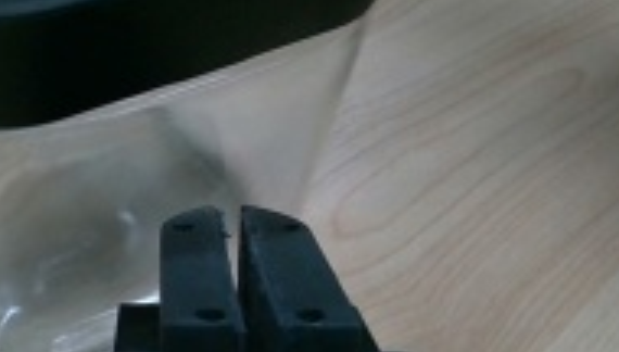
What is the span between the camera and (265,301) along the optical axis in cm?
8.7

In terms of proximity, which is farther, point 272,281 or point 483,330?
point 483,330

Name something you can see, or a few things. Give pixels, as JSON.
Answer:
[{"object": "glass jar", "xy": [102, 112]}]

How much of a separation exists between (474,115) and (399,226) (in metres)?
0.066

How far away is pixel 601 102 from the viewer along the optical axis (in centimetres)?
30.7

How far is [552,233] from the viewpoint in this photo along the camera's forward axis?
256 mm

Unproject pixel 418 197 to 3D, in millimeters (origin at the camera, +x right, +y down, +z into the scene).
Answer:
(35, 8, 250)

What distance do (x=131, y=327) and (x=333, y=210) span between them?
15.0 cm

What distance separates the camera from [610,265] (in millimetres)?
254

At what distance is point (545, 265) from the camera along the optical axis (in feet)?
0.808

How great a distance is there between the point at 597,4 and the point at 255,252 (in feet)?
0.970

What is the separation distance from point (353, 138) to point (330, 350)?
7.18 inches

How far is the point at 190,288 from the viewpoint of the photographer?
90 millimetres

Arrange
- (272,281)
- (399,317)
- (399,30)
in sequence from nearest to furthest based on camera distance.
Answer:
(272,281) → (399,317) → (399,30)

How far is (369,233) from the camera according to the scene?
23.5cm

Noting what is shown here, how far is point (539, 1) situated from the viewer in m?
0.342

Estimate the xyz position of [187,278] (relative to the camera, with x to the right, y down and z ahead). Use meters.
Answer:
(-0.016, 0.014, 0.092)

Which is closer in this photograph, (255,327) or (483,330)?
(255,327)
